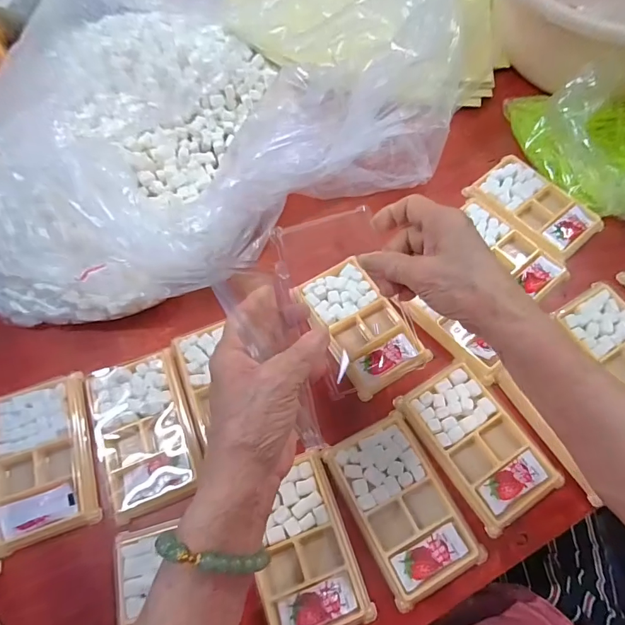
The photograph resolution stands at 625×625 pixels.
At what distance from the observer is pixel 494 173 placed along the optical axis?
0.461 metres

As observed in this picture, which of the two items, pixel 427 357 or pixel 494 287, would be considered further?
pixel 427 357

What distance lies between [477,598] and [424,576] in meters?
0.166

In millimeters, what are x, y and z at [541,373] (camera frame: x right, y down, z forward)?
(149, 40, 245)

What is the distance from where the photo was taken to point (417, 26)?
0.441m

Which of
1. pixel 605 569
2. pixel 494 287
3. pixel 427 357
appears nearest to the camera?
pixel 494 287

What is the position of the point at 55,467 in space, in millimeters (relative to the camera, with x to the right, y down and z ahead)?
(-217, 137, 374)

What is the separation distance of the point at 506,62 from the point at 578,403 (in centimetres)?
50.0

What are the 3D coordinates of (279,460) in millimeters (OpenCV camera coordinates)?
(-18, 91, 246)

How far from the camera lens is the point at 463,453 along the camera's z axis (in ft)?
1.096

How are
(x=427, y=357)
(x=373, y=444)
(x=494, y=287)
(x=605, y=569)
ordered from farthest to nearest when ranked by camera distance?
(x=605, y=569) → (x=427, y=357) → (x=373, y=444) → (x=494, y=287)

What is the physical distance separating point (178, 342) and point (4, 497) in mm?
186

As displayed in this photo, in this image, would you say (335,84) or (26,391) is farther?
(335,84)

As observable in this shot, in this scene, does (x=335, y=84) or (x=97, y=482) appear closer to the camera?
(x=97, y=482)

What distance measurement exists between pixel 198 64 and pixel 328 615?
57.3cm

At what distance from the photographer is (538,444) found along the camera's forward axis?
12.87 inches

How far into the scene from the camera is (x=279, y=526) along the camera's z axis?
322 millimetres

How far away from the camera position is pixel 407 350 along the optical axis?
37.7 cm

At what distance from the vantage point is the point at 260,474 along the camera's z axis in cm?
23.0

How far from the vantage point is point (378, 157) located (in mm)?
496

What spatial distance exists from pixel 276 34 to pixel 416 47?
0.164 meters

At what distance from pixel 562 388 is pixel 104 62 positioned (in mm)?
559

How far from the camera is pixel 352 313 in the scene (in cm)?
40.5
